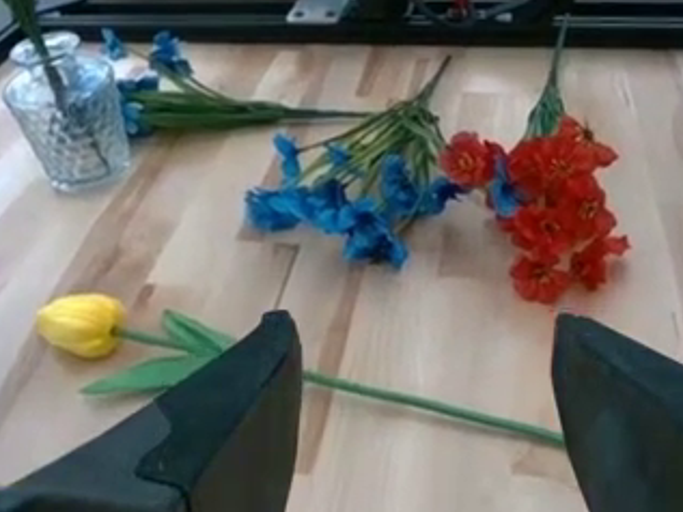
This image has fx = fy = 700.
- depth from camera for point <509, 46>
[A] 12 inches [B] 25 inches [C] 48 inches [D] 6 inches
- [B]
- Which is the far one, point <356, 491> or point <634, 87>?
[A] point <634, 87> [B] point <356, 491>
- [A]
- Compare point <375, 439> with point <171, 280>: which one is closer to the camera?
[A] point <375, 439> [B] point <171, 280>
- [A]
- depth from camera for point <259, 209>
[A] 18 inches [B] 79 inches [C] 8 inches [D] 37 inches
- [A]
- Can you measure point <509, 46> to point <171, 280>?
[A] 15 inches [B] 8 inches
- [A]
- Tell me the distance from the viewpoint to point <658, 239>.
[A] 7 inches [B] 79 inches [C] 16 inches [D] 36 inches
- [C]
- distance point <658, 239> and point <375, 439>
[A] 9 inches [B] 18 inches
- [A]
